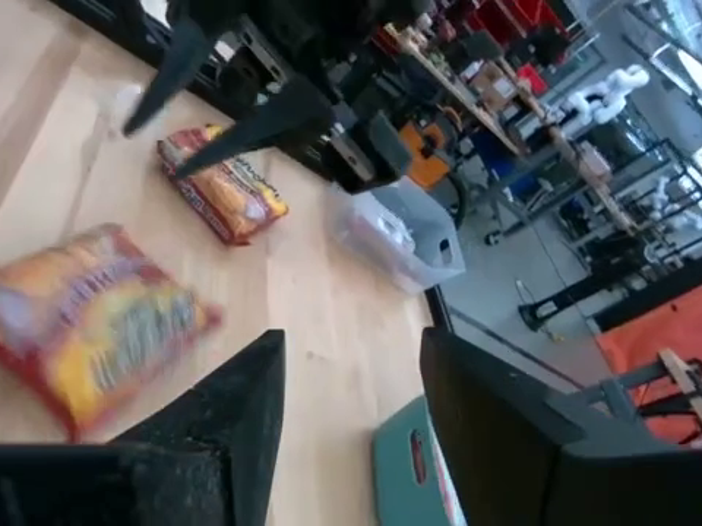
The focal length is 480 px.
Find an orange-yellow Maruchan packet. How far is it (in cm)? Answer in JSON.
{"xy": [78, 314], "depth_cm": 28.2}
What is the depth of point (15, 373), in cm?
27.2
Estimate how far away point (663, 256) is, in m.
4.019
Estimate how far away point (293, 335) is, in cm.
45.7
